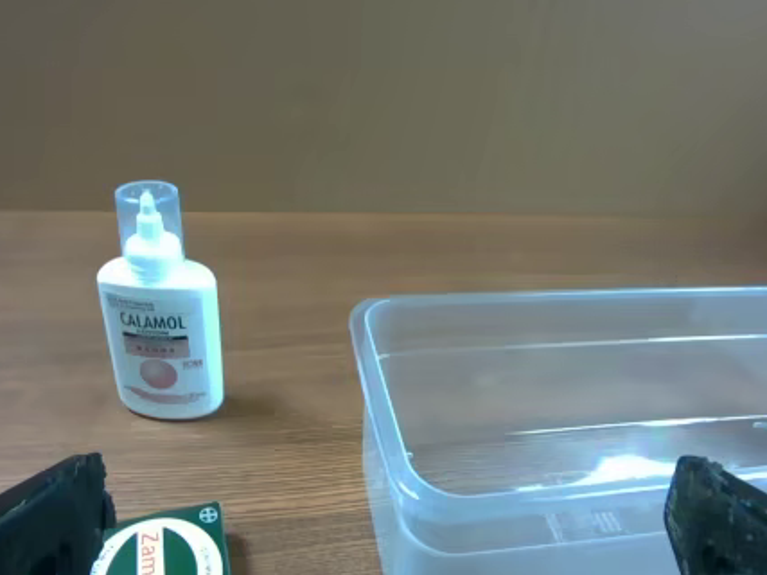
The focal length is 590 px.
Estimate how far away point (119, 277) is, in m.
0.29
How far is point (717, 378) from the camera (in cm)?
36.8
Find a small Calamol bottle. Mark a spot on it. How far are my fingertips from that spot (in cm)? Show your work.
Where the fingertips would meet: at (385, 484), depth ≈ 9.5 cm
Small Calamol bottle: at (157, 286), depth ≈ 29.4 cm
Ahead = object depth - fingertip depth = 29.4 - 9.5 = 19.9 cm
Right of the fingertips ≈ -11.7 cm
Down from the fingertips ≈ -2.9 cm
Straight-line distance = √(ahead² + right² + down²) = √(19.9² + (-11.7)² + (-2.9)²) = 23.3 cm
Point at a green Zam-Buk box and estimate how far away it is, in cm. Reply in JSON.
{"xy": [164, 557], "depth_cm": 23.7}
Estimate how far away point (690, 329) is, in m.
0.35
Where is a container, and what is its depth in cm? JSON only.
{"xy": [546, 394], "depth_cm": 34.8}
